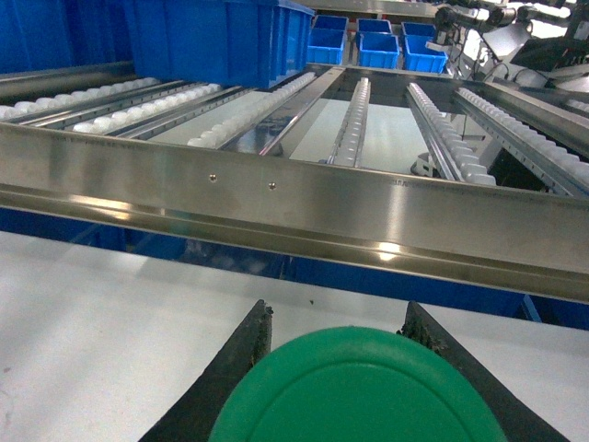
Q: Estimate the distance from the camera to the spot at pixel [109, 313]. (in centimetres) Digits only.
A: 39.3
Q: distance camera the green button seen at [359, 387]
(in centimetres) Digits only.
A: 6.6
Q: Which of the spot at pixel [318, 98] and the spot at pixel [17, 274] is the camera farther from?
A: spot at pixel [318, 98]
Q: How far away does the spot at pixel [190, 359] sit from the point where this was shot (centimetres)? Digits only.
A: 35.5
Q: Checking: how far is the green button seen at [359, 387] from the spot at pixel [318, 98] (centimetres)? Digits only.
A: 61.6
Q: Range to the spot at pixel [44, 336] (centimetres)? Digits only.
A: 36.8
Q: If I'm looking through this camera, how far away is the spot at pixel [267, 75] (centimetres)? Digits only.
A: 77.1
Q: how far away is the spot at pixel [56, 304] from the camera in this shot
(in centimetres) Digits only.
A: 39.9
